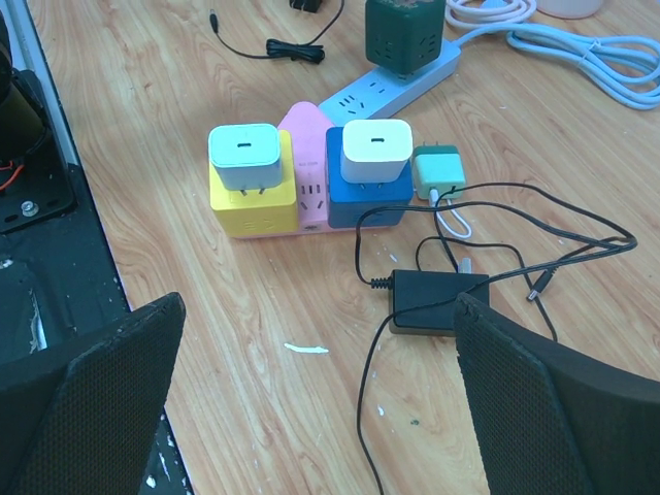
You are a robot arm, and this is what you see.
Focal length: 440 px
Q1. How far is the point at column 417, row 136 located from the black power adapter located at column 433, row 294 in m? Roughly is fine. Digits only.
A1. 0.19

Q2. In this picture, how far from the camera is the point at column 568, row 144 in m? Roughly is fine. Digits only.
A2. 0.44

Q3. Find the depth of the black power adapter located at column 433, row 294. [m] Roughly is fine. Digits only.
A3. 0.33

